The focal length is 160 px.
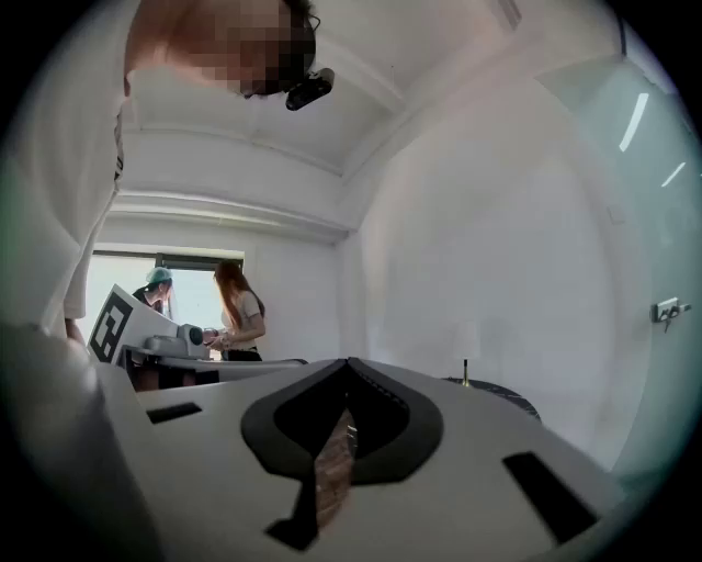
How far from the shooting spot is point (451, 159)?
2.821 feet

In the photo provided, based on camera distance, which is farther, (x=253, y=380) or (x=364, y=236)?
(x=364, y=236)

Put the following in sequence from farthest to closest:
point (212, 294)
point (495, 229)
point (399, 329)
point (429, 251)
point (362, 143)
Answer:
1. point (362, 143)
2. point (212, 294)
3. point (399, 329)
4. point (429, 251)
5. point (495, 229)

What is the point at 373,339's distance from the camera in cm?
143.0

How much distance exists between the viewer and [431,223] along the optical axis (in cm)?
101.9

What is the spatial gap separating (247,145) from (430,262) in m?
2.291

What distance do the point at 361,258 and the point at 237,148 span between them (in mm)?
1888

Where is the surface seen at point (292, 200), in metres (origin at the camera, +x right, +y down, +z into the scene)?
(-0.660, -0.875, 1.676)

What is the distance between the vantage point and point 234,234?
1327mm

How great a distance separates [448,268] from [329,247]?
4.490ft

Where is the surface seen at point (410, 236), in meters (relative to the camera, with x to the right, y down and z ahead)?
(0.428, -0.314, 1.156)

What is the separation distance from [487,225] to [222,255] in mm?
2056

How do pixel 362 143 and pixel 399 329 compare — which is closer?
pixel 399 329

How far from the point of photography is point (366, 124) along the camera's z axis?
1.549 metres

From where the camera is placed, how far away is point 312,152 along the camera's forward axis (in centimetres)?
187.1

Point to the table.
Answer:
[500, 392]

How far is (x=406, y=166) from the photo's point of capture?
1171 mm

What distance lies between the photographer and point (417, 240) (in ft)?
3.648
